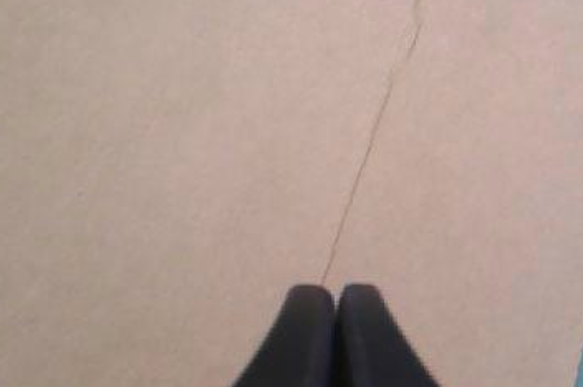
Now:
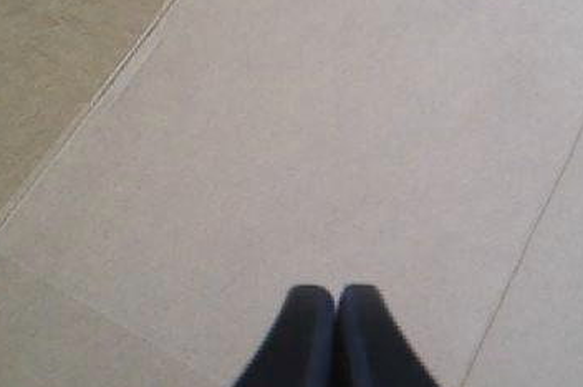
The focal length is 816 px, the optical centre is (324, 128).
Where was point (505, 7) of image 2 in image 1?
[253, 93]
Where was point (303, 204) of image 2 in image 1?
[50, 372]
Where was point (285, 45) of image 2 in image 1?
[8, 173]
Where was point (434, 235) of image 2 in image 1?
[198, 385]
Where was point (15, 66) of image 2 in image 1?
out of view
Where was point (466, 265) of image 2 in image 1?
out of view
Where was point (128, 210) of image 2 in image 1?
out of view
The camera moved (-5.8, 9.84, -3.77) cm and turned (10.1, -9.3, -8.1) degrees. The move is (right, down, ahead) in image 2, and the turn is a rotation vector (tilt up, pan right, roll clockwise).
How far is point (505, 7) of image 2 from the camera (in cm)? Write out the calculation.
Match in image 1: (253, 93)
Lens distortion: small
With the camera's turn undone = (253, 93) rotated by (-10.1, 9.3, 8.1) degrees = (381, 237)
Shift in y = 237 - 7 = 230 px
Pixels from centre = 237 - 128 = 109 px
Depth = (focal length * move down - pixels from centre * move ahead) / shift = (816 * 9.84 - 109 * (-3.77)) / 230 = (8029.44 - (-410.93)) / 230 = 8440.37 / 230 = 36.7 cm
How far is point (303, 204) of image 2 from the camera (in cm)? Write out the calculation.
Match in image 1: (50, 372)
Lens distortion: small
With the camera's turn undone = (50, 372) rotated by (-10.1, 9.3, 8.1) degrees = (136, 490)
Shift in y = 490 - 204 = 286 px
Pixels from centre = 490 - 128 = 362 px
Depth = (focal length * move down - pixels from centre * move ahead) / shift = (816 * 9.84 - 362 * (-3.77)) / 286 = (8029.44 - (-1364.74)) / 286 = 9394.18 / 286 = 32.8 cm
